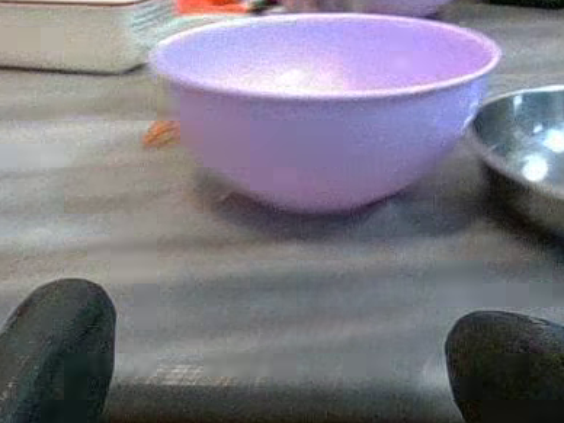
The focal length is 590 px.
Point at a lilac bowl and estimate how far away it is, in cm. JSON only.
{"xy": [319, 112], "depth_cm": 19.5}
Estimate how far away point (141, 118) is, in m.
0.37
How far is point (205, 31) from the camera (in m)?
0.28
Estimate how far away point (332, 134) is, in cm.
20.2
